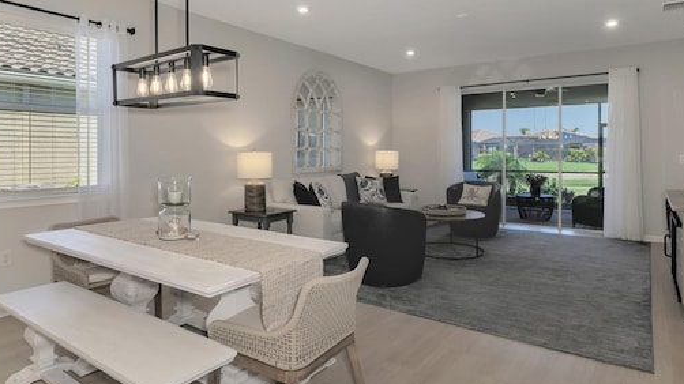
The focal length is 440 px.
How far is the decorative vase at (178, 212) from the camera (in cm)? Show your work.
Edge pixels: (172, 176), (176, 240)
Actual span ≈ 36.2 cm
Span in the image = √((176 - 172)² + (240 - 176)²) = 64 px
Depth = focal length × actual span / span in the image = 440 × 36.2 / 64 = 248.9 cm
